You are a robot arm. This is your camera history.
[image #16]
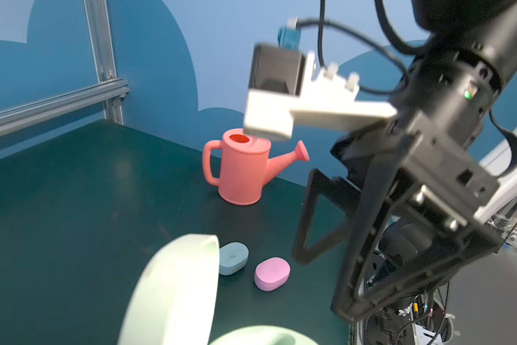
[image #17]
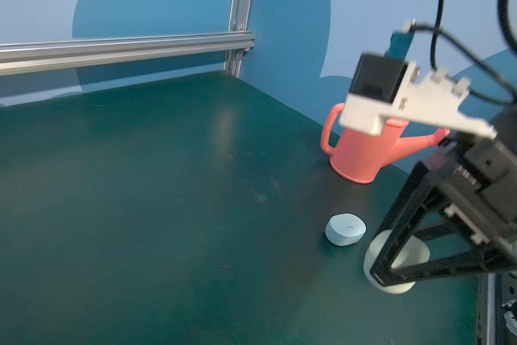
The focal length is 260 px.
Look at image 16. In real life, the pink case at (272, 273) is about 60 mm long.
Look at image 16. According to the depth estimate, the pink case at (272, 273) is 399 mm from the camera.
